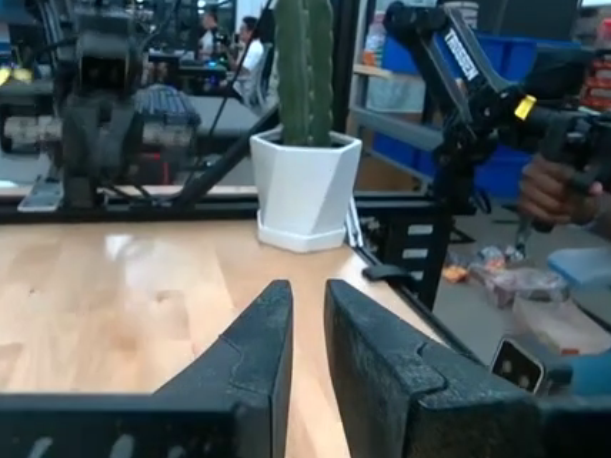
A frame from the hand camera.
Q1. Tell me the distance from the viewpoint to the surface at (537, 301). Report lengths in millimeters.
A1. roughly 2193 mm

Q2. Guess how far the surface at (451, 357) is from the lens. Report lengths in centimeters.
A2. roughly 7.0 cm

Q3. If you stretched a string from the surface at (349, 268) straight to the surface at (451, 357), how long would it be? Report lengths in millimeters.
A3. roughly 509 mm

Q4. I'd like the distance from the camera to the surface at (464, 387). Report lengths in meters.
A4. roughly 0.061 m

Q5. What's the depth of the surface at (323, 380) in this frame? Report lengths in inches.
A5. roughly 14.7 in

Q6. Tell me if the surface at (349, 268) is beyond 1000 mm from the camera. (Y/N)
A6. N

